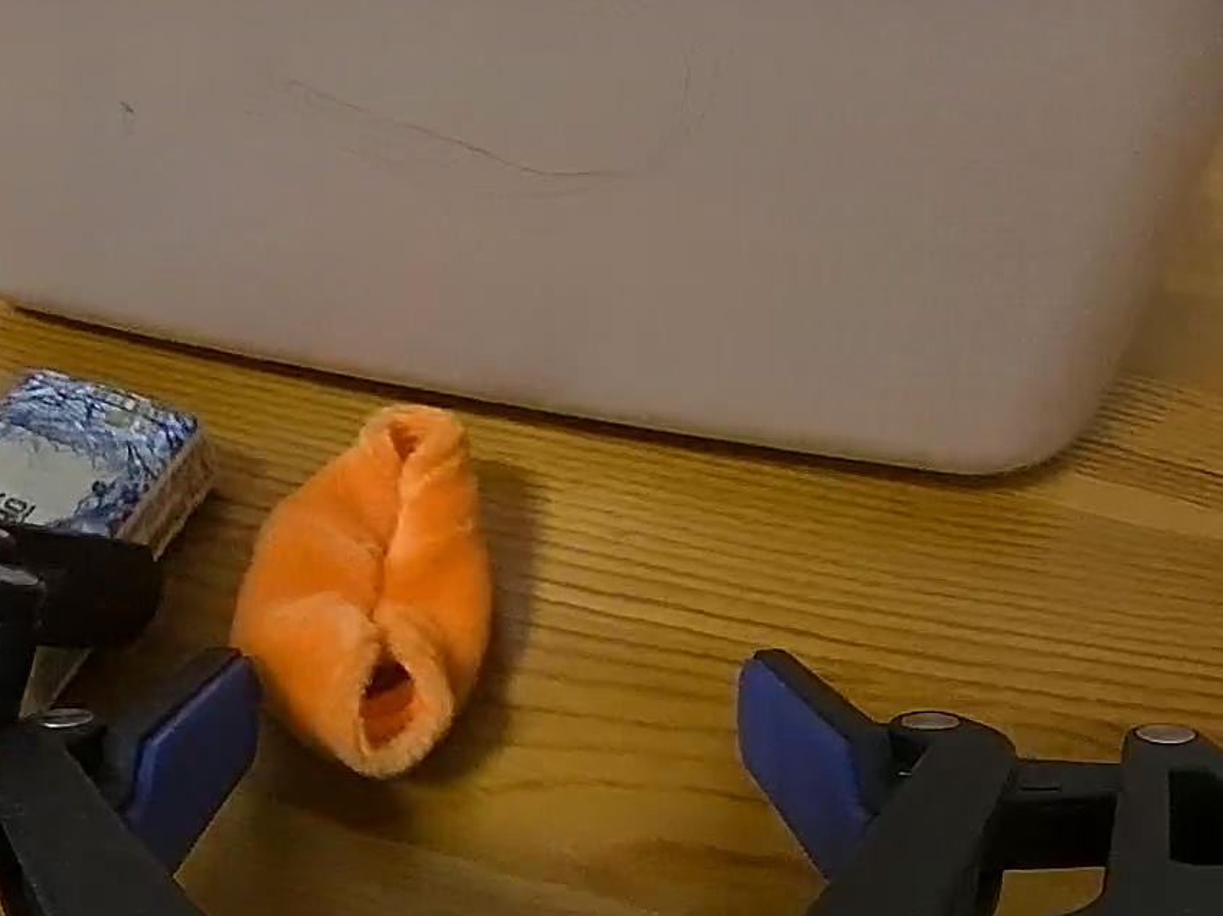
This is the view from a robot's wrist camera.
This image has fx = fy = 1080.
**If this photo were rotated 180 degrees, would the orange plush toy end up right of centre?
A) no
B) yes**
B

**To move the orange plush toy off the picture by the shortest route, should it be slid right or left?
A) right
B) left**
B

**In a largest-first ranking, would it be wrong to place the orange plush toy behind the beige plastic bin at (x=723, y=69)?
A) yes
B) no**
B

